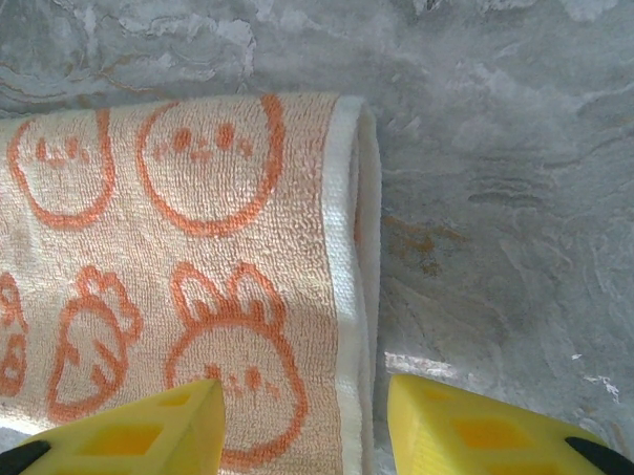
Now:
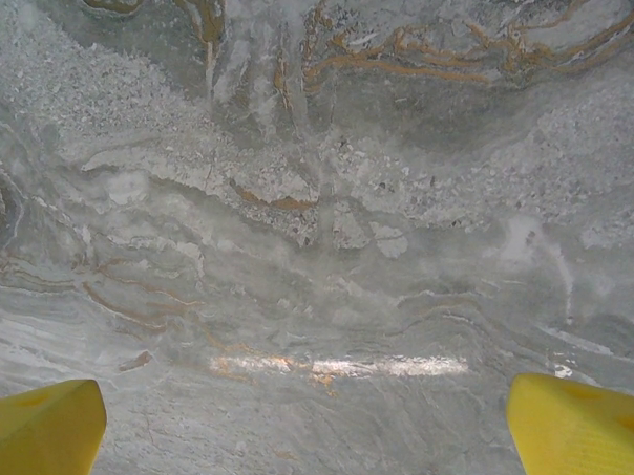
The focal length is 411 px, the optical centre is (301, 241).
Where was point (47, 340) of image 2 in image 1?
hidden
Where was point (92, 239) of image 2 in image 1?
[98, 27]
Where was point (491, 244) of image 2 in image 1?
out of view
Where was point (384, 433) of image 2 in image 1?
[511, 341]
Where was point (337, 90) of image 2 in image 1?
out of view
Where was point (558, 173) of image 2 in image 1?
out of view
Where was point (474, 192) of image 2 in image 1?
out of view
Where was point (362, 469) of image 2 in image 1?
hidden
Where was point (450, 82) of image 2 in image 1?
out of view
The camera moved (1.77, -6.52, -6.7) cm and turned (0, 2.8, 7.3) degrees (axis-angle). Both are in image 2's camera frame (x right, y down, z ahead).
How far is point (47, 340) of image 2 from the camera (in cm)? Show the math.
In image 1: hidden, so can't triangulate
Depth by eye ~ 23.2 cm
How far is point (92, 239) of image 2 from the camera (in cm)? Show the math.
In image 1: (98, 27)
Lens distortion: small
Without the rotation = (98, 27) rotated by (0, -2.8, -7.3) degrees = (46, 51)
Parallax in y = 51 - 239 = -188 px
Pixels from centre = 51 - 241 = -190 px
Depth = (focal length * move down - pixels from centre * move ahead) / parallax = (411 * (-6.52) - (-190) * (-6.7)) / (-188) = (-2679.72 - 1273) / (-188) = -3952.72 / (-188) = 21.0 cm
